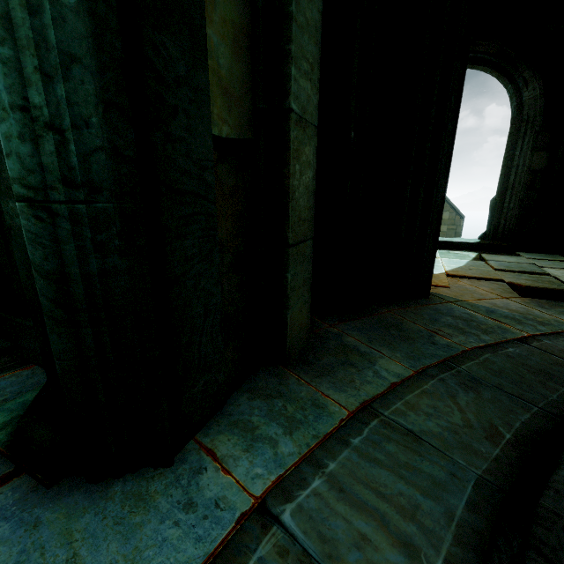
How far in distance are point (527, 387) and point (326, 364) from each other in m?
1.35

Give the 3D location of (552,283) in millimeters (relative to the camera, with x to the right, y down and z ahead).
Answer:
(4163, 20, 4332)

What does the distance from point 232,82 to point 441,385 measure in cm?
224

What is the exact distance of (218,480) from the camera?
1262 mm

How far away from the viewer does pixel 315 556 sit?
1.00m

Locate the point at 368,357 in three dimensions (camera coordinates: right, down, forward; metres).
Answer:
(0.70, 0.60, 2.26)

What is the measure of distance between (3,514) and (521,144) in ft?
33.6

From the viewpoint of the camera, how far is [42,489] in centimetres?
122

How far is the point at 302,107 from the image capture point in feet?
5.87

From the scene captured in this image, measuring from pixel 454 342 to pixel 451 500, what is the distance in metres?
1.61

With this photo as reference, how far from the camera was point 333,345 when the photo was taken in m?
2.45

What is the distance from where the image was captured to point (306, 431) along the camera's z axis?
1535mm

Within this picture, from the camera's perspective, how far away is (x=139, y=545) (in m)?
1.02

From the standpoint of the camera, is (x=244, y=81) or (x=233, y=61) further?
(x=244, y=81)

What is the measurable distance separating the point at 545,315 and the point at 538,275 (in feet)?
7.36

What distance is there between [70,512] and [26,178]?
127cm

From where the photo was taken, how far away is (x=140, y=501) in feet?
3.84

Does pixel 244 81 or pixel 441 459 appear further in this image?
pixel 244 81

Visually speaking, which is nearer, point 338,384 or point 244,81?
point 244,81

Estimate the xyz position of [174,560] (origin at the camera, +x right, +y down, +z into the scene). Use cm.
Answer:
(-37, 97, 98)

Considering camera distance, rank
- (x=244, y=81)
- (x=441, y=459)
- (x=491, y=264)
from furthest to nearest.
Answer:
(x=491, y=264)
(x=244, y=81)
(x=441, y=459)

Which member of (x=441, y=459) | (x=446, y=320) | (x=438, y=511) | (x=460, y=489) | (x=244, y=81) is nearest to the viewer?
(x=438, y=511)

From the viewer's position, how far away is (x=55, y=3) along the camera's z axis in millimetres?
812
